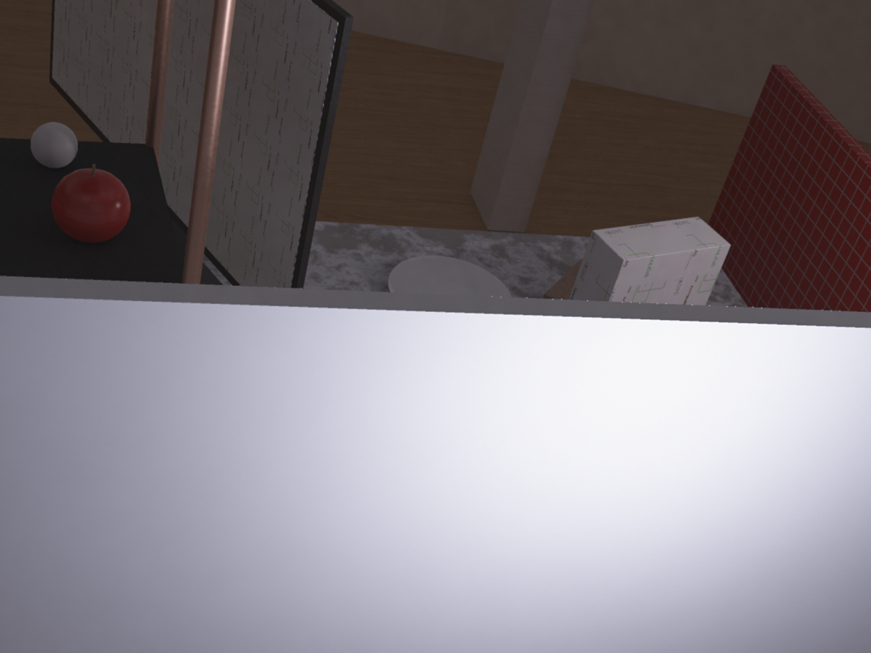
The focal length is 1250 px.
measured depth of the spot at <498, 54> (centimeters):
395
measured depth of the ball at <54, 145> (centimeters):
108
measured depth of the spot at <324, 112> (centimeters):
108
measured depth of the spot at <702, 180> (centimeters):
361
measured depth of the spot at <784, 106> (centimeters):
166
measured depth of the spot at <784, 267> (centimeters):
165
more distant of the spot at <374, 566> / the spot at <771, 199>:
spot at <771, 199>
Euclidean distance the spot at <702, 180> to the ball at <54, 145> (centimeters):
277
